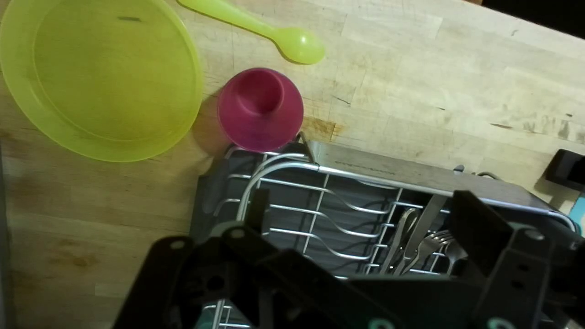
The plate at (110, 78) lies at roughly 35 centimeters from the camera.
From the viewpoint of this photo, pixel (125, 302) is 8 centimeters away.
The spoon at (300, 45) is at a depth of 35 centimeters.
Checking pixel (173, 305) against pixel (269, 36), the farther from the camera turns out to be pixel (269, 36).
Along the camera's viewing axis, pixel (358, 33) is 36 centimeters out.
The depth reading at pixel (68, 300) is 46 centimeters.
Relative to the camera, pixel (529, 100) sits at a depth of 42 centimeters.
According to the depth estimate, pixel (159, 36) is 34 centimeters from the camera.
